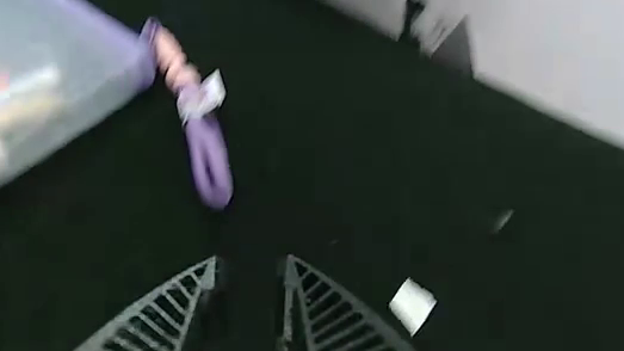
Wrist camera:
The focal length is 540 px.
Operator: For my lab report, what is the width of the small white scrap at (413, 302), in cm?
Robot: 2.0 cm
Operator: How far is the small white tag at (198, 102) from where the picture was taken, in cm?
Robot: 31.1 cm
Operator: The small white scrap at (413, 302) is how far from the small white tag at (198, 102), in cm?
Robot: 16.5 cm
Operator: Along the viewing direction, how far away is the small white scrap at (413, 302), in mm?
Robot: 299 mm
